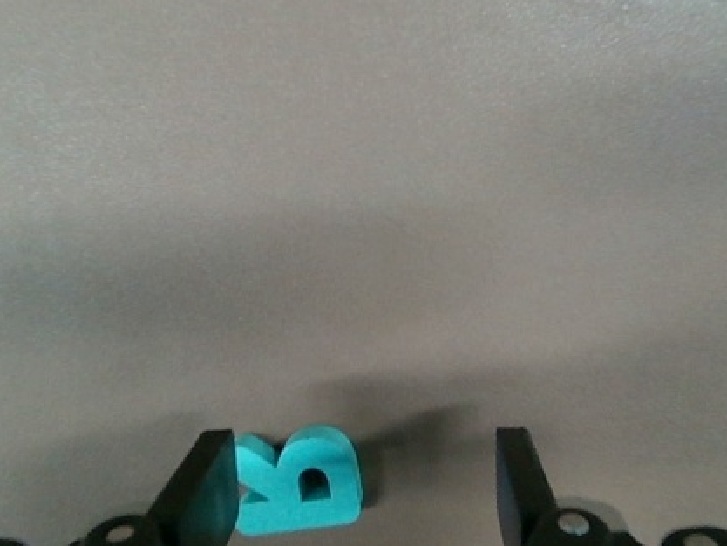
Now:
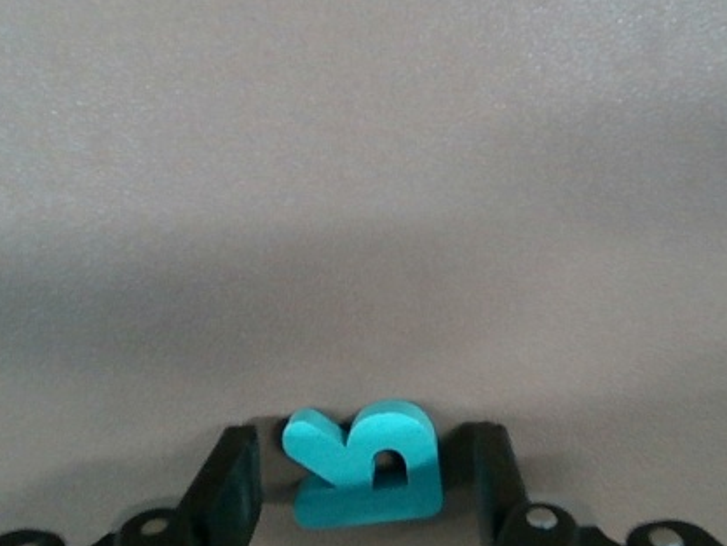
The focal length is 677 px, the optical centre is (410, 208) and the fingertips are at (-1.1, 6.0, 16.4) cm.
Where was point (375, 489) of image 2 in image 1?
[303, 501]
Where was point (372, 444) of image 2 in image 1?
[299, 464]
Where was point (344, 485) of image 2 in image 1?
[276, 499]
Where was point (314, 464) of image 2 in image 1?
[251, 482]
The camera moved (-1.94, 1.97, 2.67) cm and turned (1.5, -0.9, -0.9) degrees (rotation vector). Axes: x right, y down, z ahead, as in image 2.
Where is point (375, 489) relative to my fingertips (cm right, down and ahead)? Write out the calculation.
In image 1: (303, 501)
Lens distortion: small
Corrected for the turn = (303, 501) rotated by (-1.5, 0.9, 0.9) degrees = (308, 520)
Disparity in x = 308 - 375 = -67 px
Pixels from centre = 308 - 410 = -102 px
Depth = (focal length · move right - pixels from centre · move ahead) / disparity = (677 · (-1.94) - (-102) · 2.67) / (-67) = (-1313.38 - (-272.34)) / (-67) = -1041.04 / (-67) = 15.5 cm
Right of the camera = (x - centre x) · depth / focal length = (375 - 410) · 15.5 / 677 = -0.8 cm
Down from the camera = (y - centre y) · depth / focal length = (489 - 208) · 15.5 / 677 = 6.4 cm
Offset = (right, down, depth) - fingertips = (-0.8, 6.4, 15.5) - (-1.1, 6.0, 16.4) = (0.3, 0.4, -0.9) cm
Between the fingers? yes
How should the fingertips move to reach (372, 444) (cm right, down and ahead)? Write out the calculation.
In image 1: (299, 464)
Lens distortion: small
Corrected for the turn = (299, 464) rotated by (-1.5, 0.9, 0.9) degrees = (305, 482)
Disparity in x = 305 - 372 = -67 px
Pixels from centre = 305 - 410 = -105 px
Depth = (focal length · move right - pixels from centre · move ahead) / disparity = (677 · (-1.94) - (-105) · 2.67) / (-67) = (-1313.38 - (-280.35)) / (-67) = -1033.03 / (-67) = 15.4 cm
Right of the camera = (x - centre x) · depth / focal length = (372 - 410) · 15.4 / 677 = -0.9 cm
Down from the camera = (y - centre y) · depth / focal length = (444 - 208) · 15.4 / 677 = 5.4 cm
Offset = (right, down, depth) - fingertips = (-0.9, 5.4, 15.4) - (-1.1, 6.0, 16.4) = (0.2, -0.6, -1.0) cm
Between the fingers? yes
